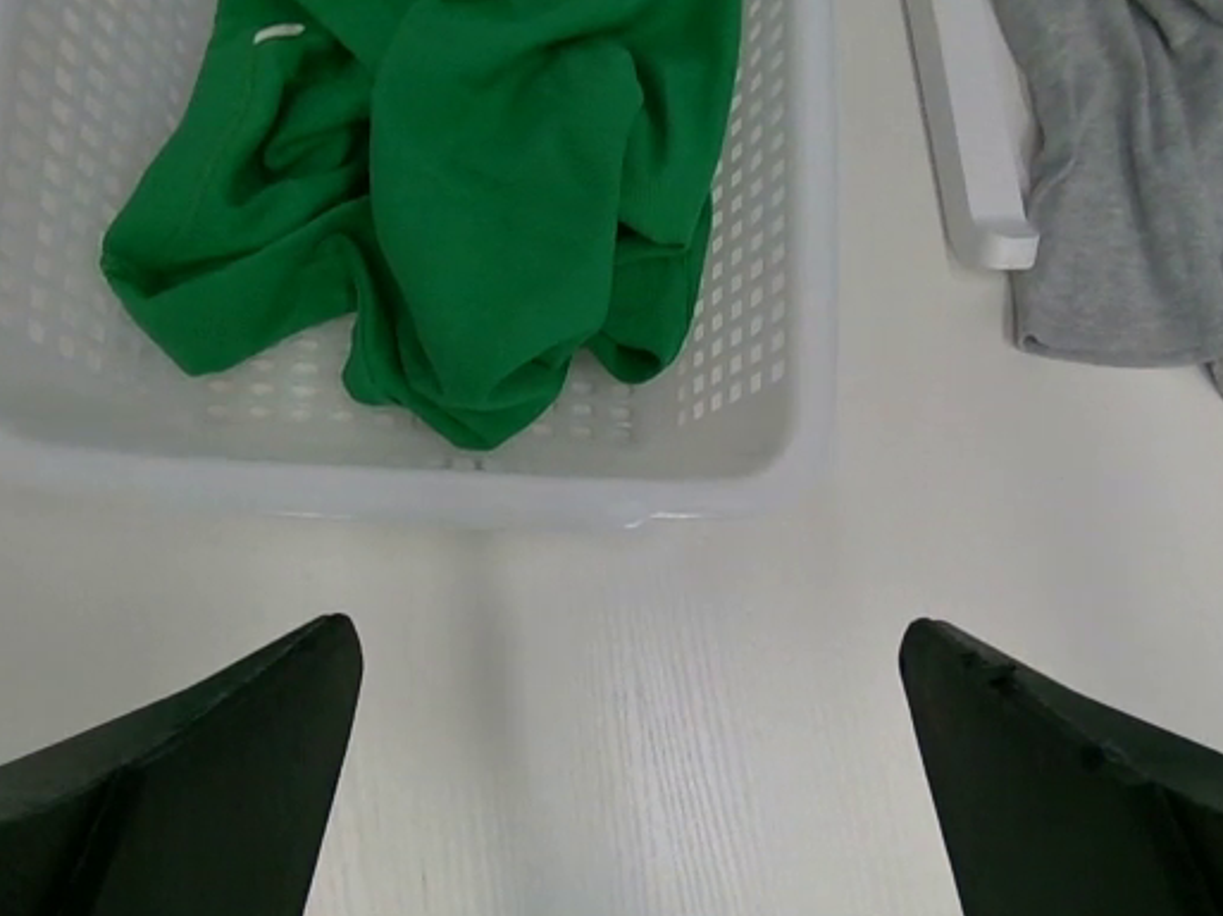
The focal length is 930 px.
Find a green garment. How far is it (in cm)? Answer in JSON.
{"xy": [447, 139], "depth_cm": 31.1}
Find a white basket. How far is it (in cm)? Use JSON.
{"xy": [77, 41], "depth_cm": 30.0}
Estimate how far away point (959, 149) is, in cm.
42.2
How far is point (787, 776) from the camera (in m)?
0.381
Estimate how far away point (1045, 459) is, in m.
0.427
